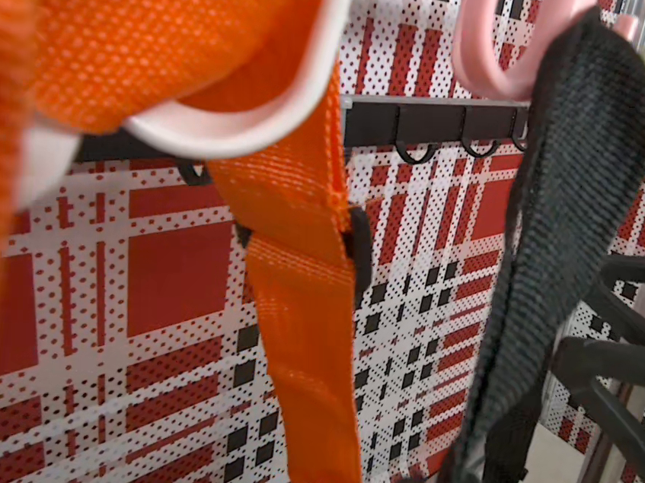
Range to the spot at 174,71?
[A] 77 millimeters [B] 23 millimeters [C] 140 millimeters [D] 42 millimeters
A
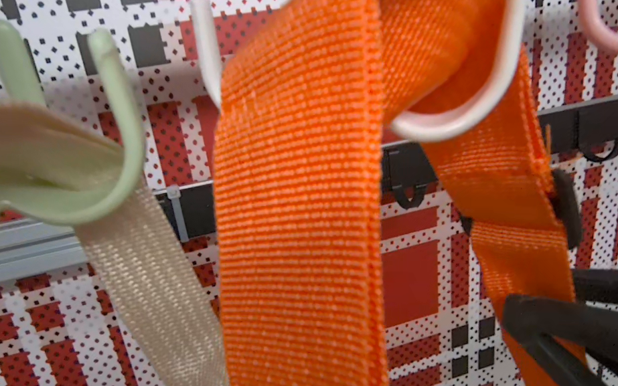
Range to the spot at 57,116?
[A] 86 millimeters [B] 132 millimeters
A
